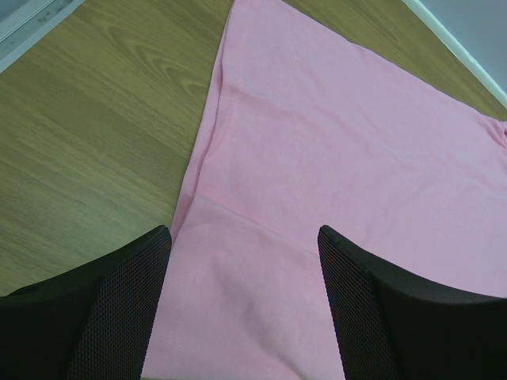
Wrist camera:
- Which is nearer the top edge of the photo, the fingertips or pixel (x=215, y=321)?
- The fingertips
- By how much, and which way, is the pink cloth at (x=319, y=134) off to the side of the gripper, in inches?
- Right 2.7 in
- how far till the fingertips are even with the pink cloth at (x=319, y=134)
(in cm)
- 15.7 cm
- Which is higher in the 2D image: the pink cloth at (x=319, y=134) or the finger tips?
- The pink cloth at (x=319, y=134)
